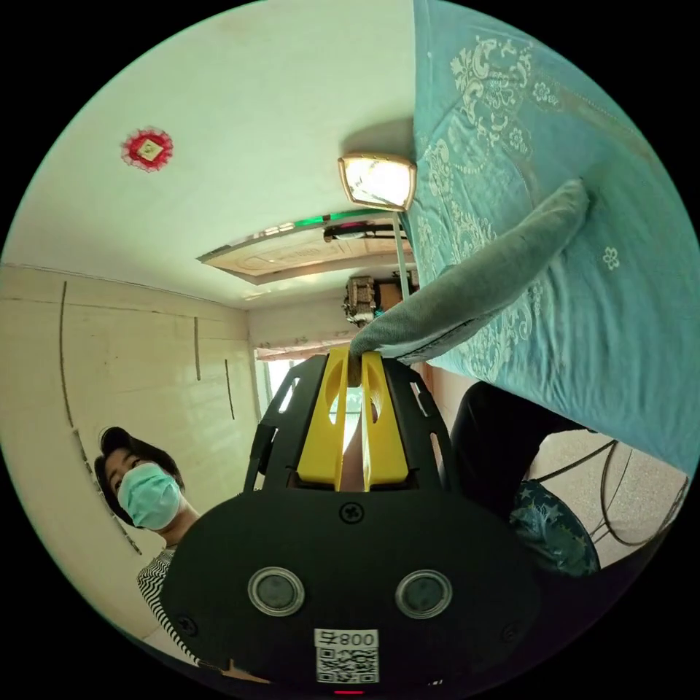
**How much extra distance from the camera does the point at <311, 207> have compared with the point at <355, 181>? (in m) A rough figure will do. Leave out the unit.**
0.3

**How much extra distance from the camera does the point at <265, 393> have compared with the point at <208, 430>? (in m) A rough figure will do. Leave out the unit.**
1.4

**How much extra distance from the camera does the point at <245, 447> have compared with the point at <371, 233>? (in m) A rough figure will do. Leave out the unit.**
2.1

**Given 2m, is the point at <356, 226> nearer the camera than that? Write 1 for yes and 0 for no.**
1

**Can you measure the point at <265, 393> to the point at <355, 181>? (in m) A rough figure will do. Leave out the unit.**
4.1

